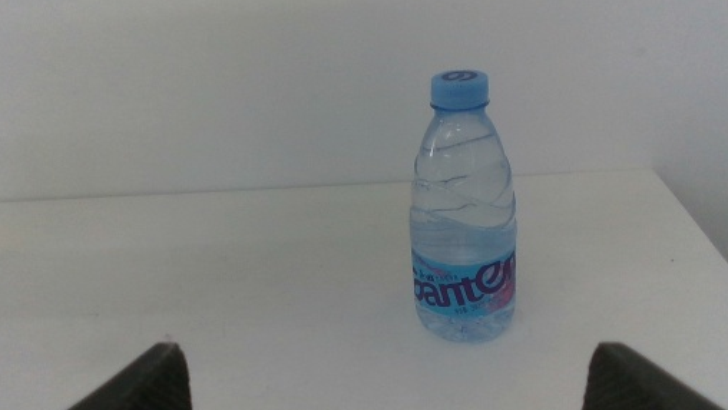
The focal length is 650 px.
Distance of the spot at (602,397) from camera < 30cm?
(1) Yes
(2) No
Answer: 1
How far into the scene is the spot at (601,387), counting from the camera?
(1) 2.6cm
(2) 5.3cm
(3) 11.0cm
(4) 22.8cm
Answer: 3
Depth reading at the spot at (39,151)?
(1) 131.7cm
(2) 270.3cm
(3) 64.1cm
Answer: 3
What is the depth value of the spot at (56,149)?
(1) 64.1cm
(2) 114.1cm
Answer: 1
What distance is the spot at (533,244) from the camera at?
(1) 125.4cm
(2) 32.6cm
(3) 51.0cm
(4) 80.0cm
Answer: 3
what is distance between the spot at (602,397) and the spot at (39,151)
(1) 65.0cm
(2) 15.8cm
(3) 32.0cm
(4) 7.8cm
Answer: 1
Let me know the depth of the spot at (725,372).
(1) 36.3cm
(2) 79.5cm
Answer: 1
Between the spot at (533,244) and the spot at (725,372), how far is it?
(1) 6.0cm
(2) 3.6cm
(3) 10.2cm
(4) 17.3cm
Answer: 4
